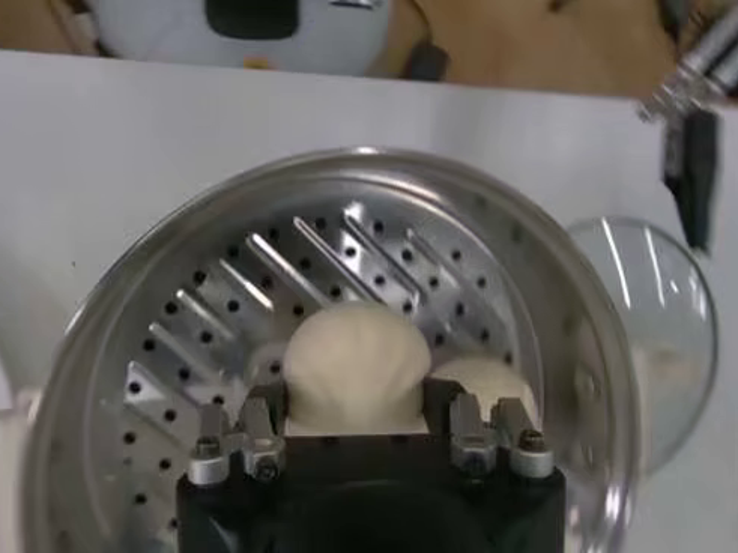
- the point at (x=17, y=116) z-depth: 36.4 cm
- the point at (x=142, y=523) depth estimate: 26.5 cm
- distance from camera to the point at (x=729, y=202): 57.7 cm
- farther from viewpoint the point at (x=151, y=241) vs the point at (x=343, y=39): The point at (x=343, y=39)
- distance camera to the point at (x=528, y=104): 48.7 cm
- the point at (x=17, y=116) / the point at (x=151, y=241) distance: 27.1 cm
